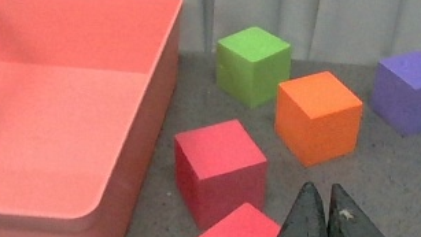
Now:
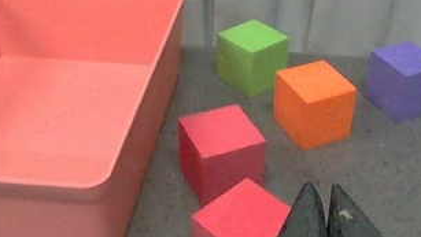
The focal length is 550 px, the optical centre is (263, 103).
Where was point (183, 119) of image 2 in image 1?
[179, 136]
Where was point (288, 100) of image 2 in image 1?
[290, 114]
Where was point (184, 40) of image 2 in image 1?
[182, 46]
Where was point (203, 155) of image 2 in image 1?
[200, 176]
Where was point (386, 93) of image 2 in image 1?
[392, 106]
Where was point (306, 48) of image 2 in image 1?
[309, 56]
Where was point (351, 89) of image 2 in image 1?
[357, 103]
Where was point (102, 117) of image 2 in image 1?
[95, 129]
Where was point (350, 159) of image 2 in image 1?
[355, 177]
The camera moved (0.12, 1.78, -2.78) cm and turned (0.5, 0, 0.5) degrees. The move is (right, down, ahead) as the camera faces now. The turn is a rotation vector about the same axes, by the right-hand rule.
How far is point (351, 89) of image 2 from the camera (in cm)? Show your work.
In image 1: (357, 103)
Lens distortion: small
Without the rotation = (357, 103) rotated by (-0.5, 0, -0.5) degrees = (357, 107)
Shift in y = 107 − 89 = 18 px
Pixels from centre = 107 − 103 = 4 px
Depth = (focal length × move down − pixels from centre × move ahead) / shift = (550 × 1.78 − 4 × (-2.78)) / 18 = (979 − (-11.12)) / 18 = 990.12 / 18 = 55.0 cm
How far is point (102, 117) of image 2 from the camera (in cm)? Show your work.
In image 1: (95, 129)
Lens distortion: small
Without the rotation = (95, 129) rotated by (-0.5, 0, -0.5) degrees = (95, 135)
Shift in y = 135 − 117 = 18 px
Pixels from centre = 135 − 103 = 32 px
Depth = (focal length × move down − pixels from centre × move ahead) / shift = (550 × 1.78 − 32 × (-2.78)) / 18 = (979 − (-88.96)) / 18 = 1067.96 / 18 = 59.3 cm
